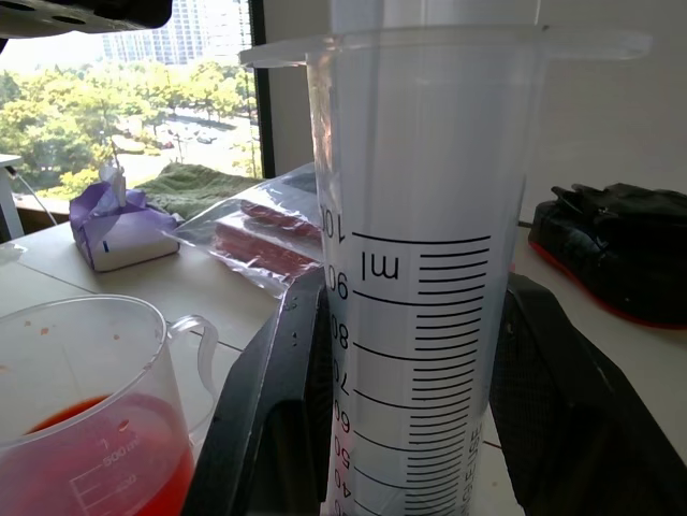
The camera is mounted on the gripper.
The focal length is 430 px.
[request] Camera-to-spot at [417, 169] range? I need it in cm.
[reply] roughly 6.0 cm
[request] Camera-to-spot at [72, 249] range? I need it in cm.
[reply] roughly 43.3 cm
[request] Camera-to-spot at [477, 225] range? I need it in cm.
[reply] roughly 6.3 cm
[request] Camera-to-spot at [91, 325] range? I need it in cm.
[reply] roughly 20.7 cm
